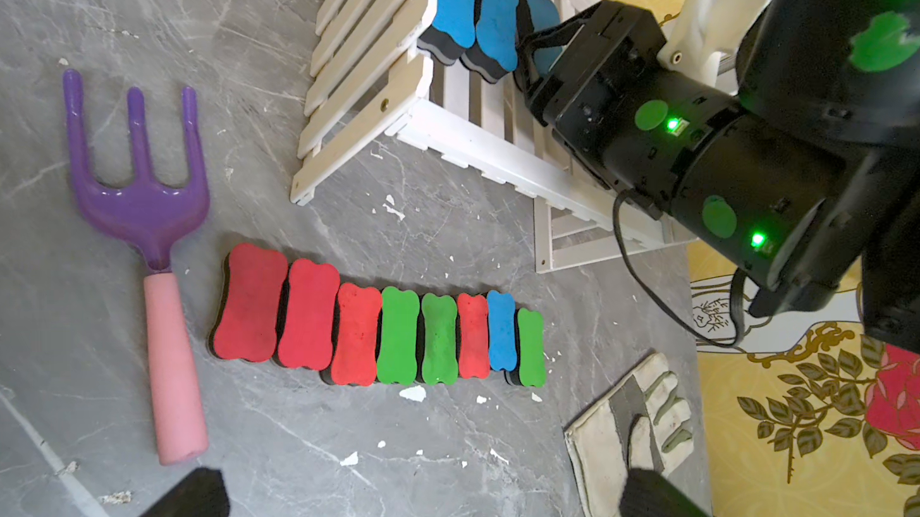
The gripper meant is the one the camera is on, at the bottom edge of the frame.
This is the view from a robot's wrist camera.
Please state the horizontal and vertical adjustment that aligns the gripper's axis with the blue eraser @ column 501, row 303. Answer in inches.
It's 3.3 inches right and 5.5 inches down.
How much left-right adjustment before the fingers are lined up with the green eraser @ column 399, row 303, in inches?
From here, 0.5 inches left.
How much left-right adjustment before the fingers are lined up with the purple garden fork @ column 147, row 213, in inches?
From here, 6.6 inches left.
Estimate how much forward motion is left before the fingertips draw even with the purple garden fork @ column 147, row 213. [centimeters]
Around 18.2 centimeters forward.
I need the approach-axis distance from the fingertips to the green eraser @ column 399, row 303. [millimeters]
229 millimeters from the fingertips.
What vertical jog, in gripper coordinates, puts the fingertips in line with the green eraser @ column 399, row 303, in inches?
Shift 4.0 inches down.
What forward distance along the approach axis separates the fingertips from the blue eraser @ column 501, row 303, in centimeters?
The blue eraser @ column 501, row 303 is 28.8 centimeters ahead.
